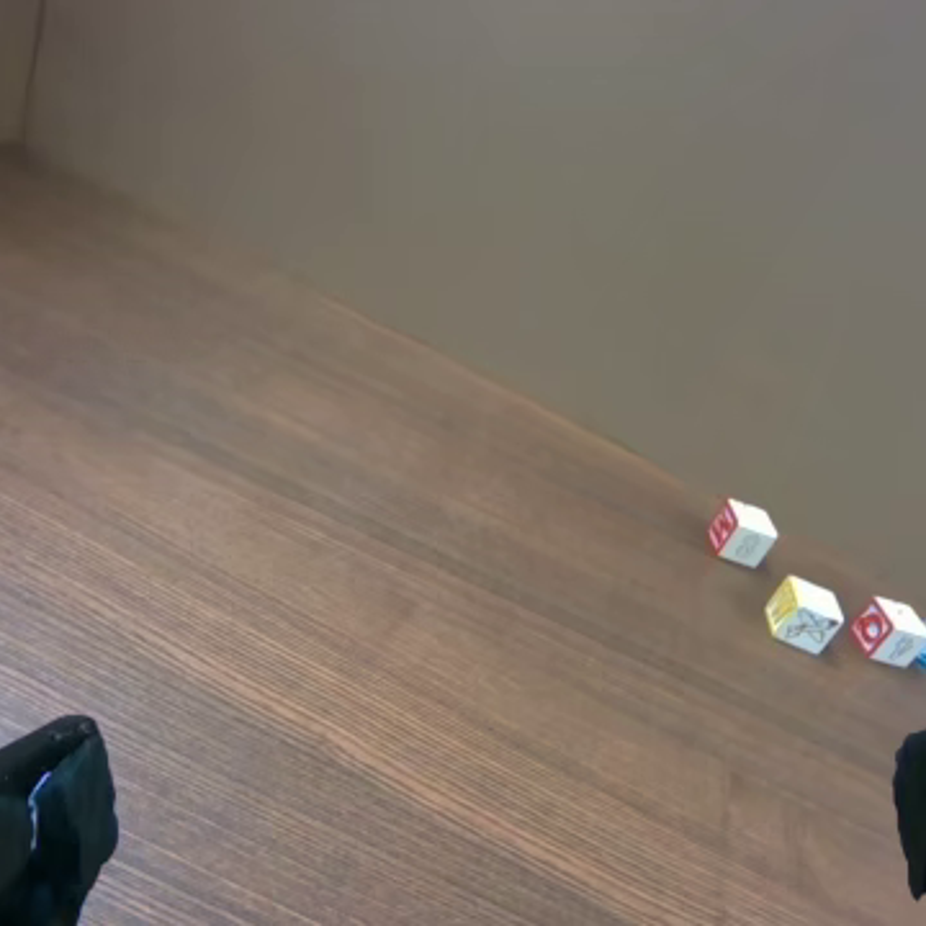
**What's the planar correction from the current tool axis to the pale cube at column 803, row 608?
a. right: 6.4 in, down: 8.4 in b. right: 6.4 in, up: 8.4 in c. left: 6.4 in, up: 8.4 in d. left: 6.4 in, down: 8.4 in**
a. right: 6.4 in, down: 8.4 in

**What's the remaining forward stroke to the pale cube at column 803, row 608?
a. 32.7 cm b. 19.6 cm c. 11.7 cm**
a. 32.7 cm

